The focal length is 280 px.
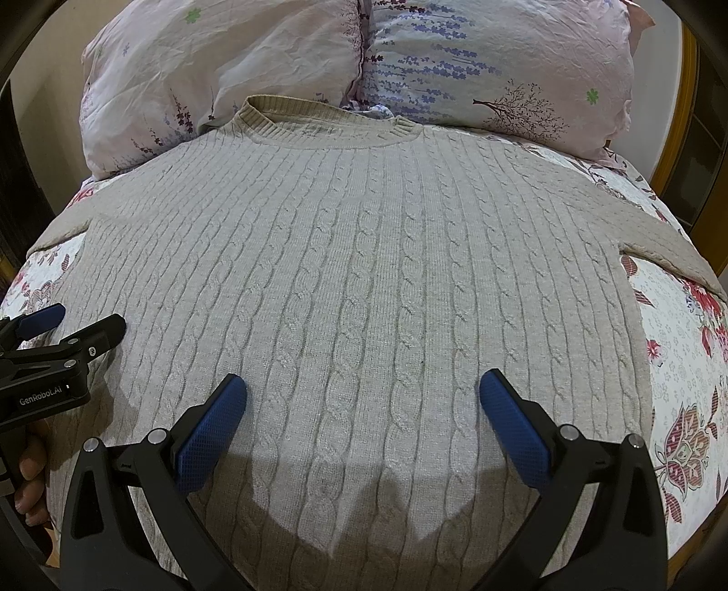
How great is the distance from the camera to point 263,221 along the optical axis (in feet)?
0.66

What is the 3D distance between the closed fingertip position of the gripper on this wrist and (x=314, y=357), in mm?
26

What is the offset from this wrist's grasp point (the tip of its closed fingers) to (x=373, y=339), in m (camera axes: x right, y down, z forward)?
(0.004, -0.016, 0.006)

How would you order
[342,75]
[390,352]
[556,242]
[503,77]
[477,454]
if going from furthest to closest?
[342,75] → [503,77] → [556,242] → [390,352] → [477,454]

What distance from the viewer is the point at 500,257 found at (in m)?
0.16

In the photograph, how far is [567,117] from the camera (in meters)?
0.23

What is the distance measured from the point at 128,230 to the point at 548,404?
374 mm

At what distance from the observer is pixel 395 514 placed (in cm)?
8.5

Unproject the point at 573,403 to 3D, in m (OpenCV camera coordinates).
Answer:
(0.104, 0.052, 0.102)

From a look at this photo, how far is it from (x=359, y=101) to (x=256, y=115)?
144 mm

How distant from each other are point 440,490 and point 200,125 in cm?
50.9

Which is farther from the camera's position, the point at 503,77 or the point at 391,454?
the point at 503,77

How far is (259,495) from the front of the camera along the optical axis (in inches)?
3.51

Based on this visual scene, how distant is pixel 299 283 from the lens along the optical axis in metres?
0.16

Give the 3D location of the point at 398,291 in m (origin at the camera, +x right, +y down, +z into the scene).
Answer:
(0.019, -0.004, 0.152)

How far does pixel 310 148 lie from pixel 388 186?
0.439 ft

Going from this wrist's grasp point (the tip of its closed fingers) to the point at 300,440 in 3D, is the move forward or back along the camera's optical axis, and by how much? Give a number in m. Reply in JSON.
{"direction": "back", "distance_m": 0.024}

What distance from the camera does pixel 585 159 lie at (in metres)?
0.26

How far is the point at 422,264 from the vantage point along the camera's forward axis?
16.4 centimetres

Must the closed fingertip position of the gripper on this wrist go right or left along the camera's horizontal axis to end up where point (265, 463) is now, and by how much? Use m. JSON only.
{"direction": "left", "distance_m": 0.042}

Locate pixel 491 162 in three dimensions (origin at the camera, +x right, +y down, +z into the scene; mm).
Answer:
(132, -140, 243)

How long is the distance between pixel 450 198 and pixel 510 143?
160mm

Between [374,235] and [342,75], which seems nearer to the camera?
[374,235]

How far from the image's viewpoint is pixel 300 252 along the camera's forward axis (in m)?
0.18

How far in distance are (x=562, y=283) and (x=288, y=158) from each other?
0.938 feet

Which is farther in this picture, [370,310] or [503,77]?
[503,77]

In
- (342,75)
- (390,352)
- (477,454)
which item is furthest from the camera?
(342,75)
